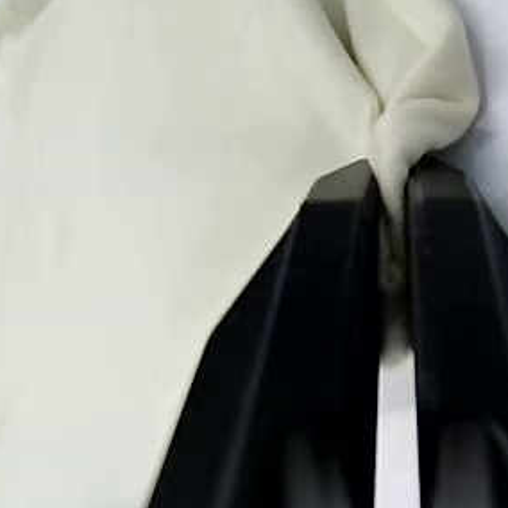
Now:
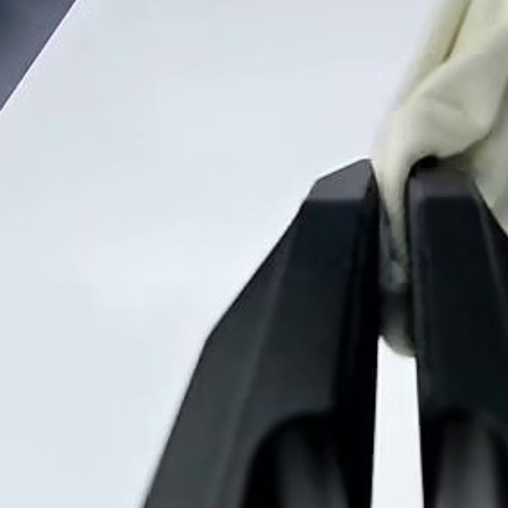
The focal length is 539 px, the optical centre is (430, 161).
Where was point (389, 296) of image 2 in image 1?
on the gripper
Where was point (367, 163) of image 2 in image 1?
on the gripper
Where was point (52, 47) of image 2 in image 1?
out of view
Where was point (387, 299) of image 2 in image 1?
on the gripper
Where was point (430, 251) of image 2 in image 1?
on the gripper
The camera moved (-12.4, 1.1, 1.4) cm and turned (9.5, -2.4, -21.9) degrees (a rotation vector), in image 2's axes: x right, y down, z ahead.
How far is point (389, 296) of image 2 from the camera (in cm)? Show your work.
Match in image 1: it moves with the camera, so can't triangulate
Estimated depth: about 8.0 cm
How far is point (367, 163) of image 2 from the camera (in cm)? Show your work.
Match in image 1: it moves with the camera, so can't triangulate
Estimated depth: about 8.6 cm
